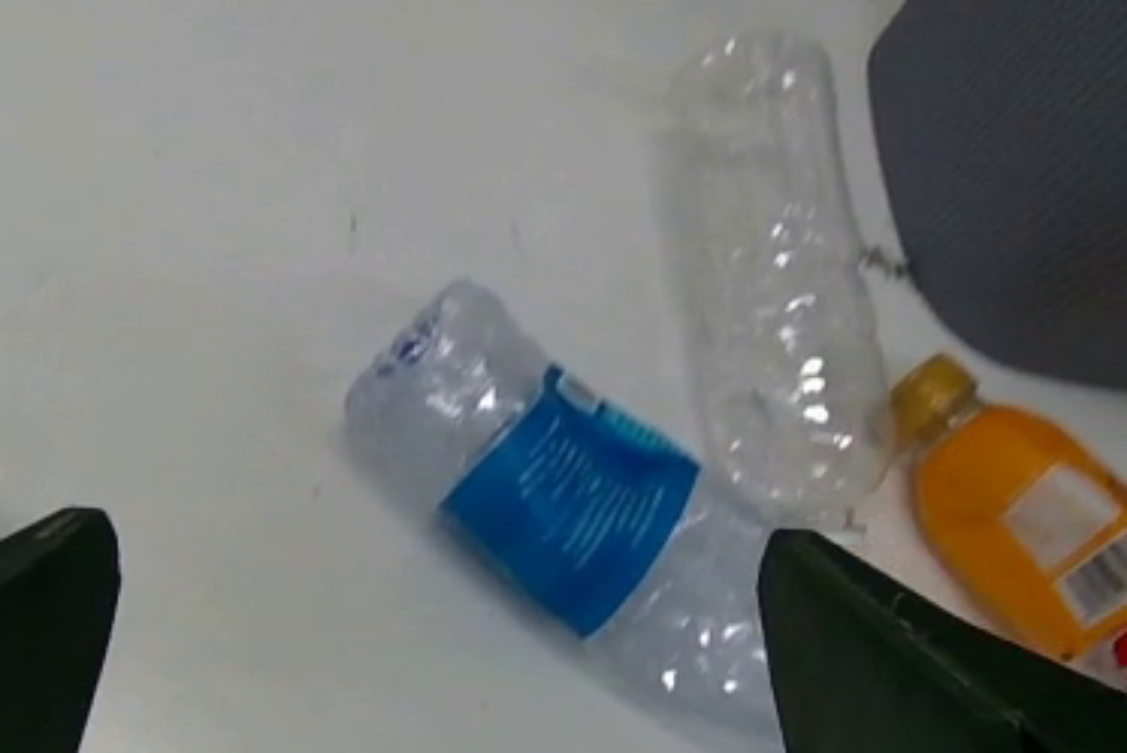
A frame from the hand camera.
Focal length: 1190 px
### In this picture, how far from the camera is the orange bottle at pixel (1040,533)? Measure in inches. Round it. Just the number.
16

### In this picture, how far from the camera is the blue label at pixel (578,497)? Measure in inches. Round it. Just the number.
14

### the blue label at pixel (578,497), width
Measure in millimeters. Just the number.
59

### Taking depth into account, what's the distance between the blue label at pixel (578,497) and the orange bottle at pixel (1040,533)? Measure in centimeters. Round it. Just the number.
18

